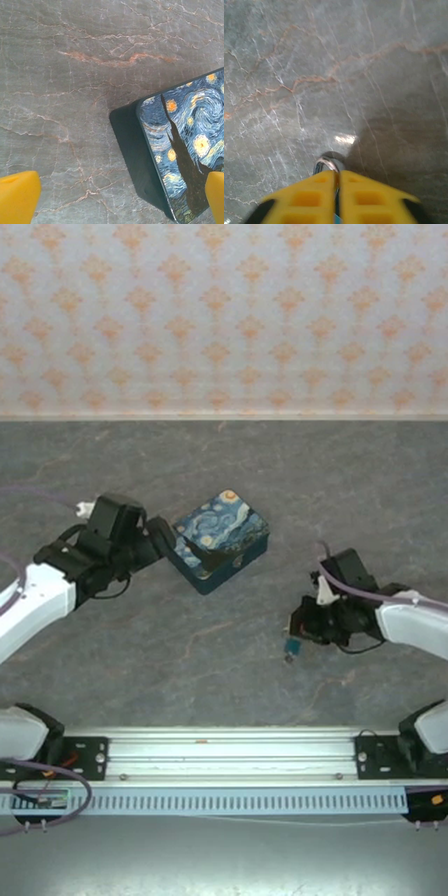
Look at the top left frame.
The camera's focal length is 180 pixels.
Measure how far the box at (202, 140) is from the gripper's fingertips. Use centimetres. -> 13
